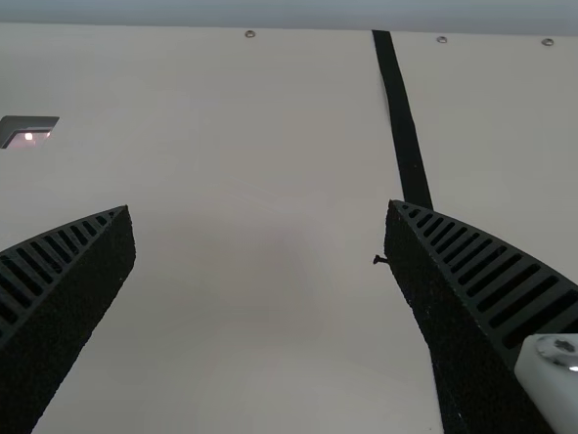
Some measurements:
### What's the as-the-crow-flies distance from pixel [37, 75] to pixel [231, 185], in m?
0.302

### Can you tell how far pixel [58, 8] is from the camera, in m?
0.548

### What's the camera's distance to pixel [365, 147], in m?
0.382

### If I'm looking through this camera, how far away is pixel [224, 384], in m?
0.249

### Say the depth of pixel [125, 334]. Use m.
0.267

